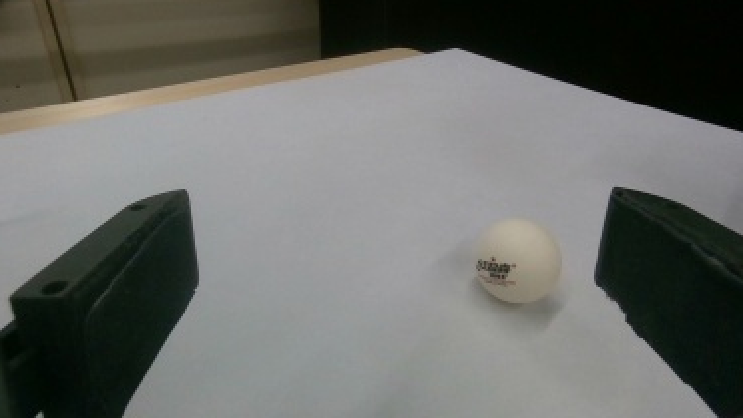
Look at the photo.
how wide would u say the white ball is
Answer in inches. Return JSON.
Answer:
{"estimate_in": 1.5}
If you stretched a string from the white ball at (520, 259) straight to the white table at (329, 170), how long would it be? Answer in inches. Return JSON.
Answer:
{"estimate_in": 6.1}
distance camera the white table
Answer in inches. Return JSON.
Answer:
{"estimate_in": 12.1}
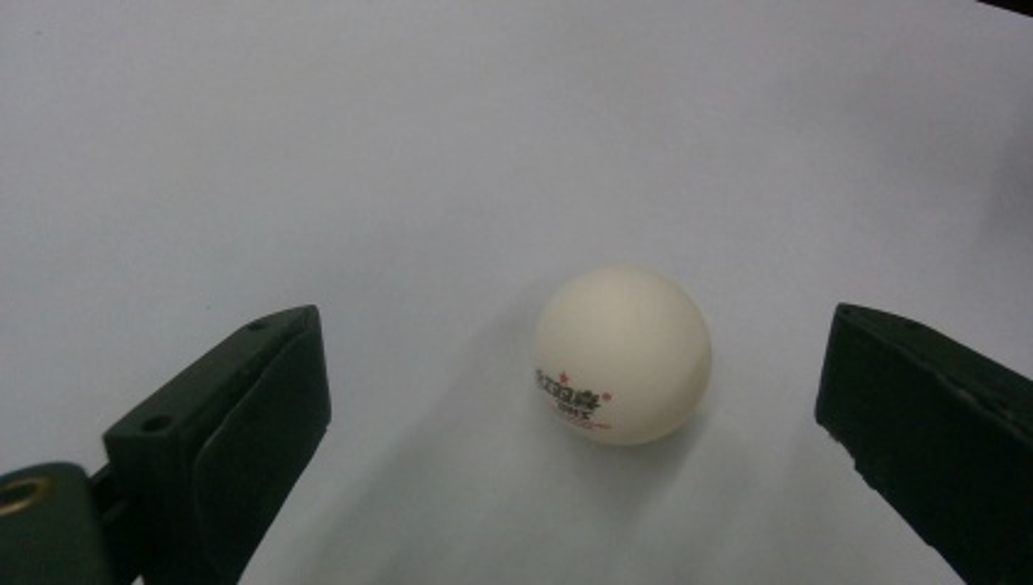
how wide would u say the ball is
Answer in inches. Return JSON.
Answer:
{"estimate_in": 1.5}
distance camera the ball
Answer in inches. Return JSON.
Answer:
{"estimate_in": 4.1}
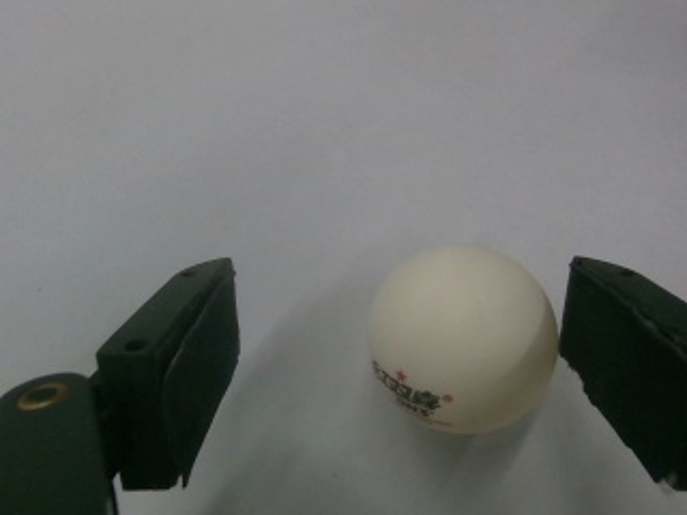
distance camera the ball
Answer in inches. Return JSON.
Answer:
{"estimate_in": 3.3}
